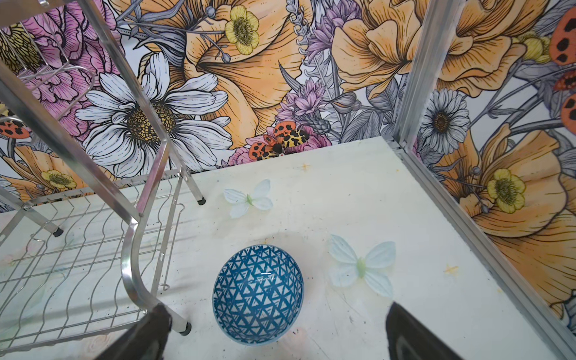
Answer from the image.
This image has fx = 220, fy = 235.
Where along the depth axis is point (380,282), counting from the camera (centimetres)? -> About 32 cm from the camera.
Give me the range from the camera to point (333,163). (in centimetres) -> Depth: 50 cm.
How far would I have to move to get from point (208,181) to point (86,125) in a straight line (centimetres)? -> Best guess: 26 cm.
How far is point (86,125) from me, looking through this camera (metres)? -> About 0.44 m.
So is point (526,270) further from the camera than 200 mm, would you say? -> Yes.
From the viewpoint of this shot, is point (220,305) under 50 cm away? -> Yes.
